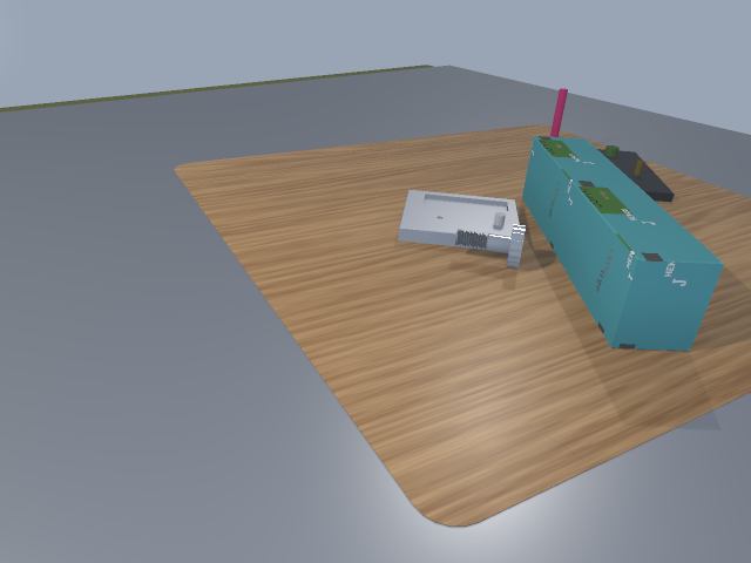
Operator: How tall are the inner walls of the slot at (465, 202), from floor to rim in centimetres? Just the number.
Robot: 0.3
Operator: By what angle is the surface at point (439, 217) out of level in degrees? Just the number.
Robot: 0
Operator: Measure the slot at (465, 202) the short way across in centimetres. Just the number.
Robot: 2.0
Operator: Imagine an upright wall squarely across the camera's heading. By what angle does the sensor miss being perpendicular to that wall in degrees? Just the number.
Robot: 60
